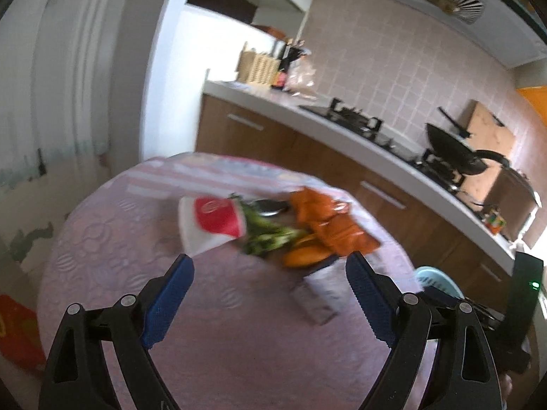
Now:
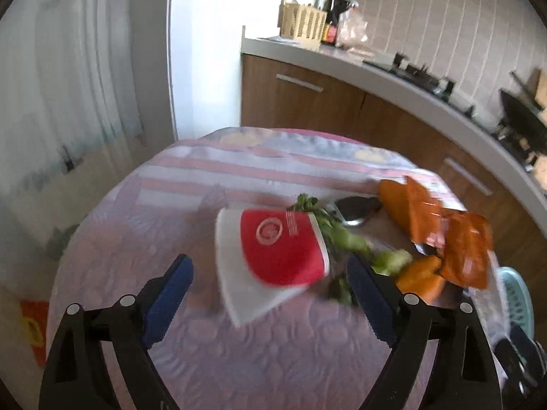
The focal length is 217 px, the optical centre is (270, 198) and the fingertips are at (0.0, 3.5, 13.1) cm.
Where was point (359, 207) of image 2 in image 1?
[272, 206]
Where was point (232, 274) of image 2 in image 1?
[187, 226]
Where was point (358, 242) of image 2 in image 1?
[267, 223]
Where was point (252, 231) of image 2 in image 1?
[200, 206]
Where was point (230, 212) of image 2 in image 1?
[187, 198]
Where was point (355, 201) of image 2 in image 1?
[270, 202]
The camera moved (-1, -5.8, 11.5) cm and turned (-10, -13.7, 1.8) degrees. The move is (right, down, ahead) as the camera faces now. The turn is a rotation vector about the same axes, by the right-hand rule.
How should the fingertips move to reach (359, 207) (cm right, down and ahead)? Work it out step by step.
Same point in image 1: (272, 206)
Lens distortion: small
With the camera's turn undone = (272, 206) rotated by (10, 13.7, -1.8) degrees = (325, 166)
Disparity in y = 166 − 207 = -41 px
Pixels from centre = 166 − 198 = -32 px
Depth = (focal length × move down − pixels from centre × move ahead) / disparity = (217 × (-5.8) − (-32) × 11.5) / (-41) = (-1258.6 − (-368)) / (-41) = -890.6 / (-41) = 21.7 cm
Right of the camera ≈ 9.4 cm
Down from the camera ≈ 1.0 cm
Offset = (right, down, depth) − fingertips = (9.4, 1.0, 21.7) − (0.0, 3.5, 13.1) = (9.4, -2.5, 8.6) cm
Between the fingers? no
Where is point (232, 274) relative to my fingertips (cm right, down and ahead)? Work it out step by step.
Same point in image 1: (187, 226)
Lens distortion: small
With the camera's turn undone = (187, 226) rotated by (10, 13.7, -1.8) degrees = (243, 189)
Disparity in y = 189 − 274 = -85 px
Pixels from centre = 189 − 198 = -9 px
Depth = (focal length × move down − pixels from centre × move ahead) / disparity = (217 × (-5.8) − (-9) × 11.5) / (-85) = (-1258.6 − (-103.5)) / (-85) = -1155.1 / (-85) = 13.6 cm
Right of the camera ≈ -2.5 cm
Down from the camera ≈ 5.0 cm
Offset = (right, down, depth) − fingertips = (-2.5, 5.0, 13.6) − (0.0, 3.5, 13.1) = (-2.5, 1.5, 0.5) cm
Between the fingers? maybe
